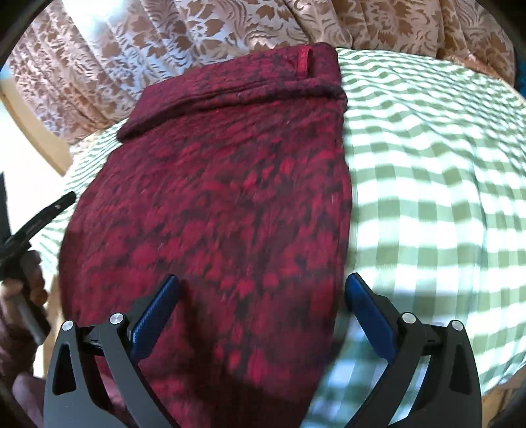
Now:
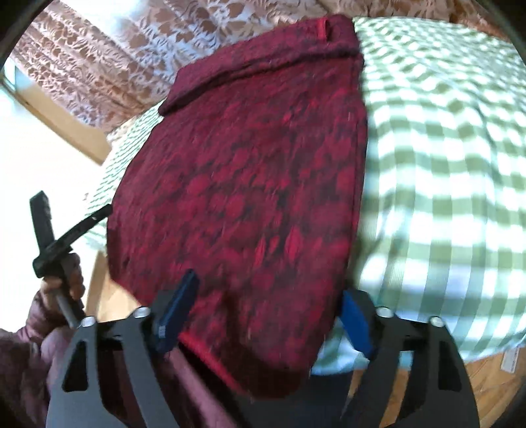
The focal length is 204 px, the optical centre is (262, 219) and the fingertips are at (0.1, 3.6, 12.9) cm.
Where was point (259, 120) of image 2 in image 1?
[223, 169]
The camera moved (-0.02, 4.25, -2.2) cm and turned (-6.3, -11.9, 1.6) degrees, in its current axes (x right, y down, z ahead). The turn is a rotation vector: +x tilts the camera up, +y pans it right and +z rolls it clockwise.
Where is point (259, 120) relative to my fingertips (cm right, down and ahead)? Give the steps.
Same point in image 1: (223, 169)
Lens distortion: too large to triangulate
Depth ≈ 17.1 cm
Right of the camera ≈ -0.3 cm
Down from the camera ≈ -9.0 cm
From the fingertips = (right, down, depth) − fingertips = (-0.3, -9.0, 17.1) − (0.1, 3.6, 12.9) = (-0.4, -12.6, 4.2) cm
If I closed now, would that point be between the fingertips? no
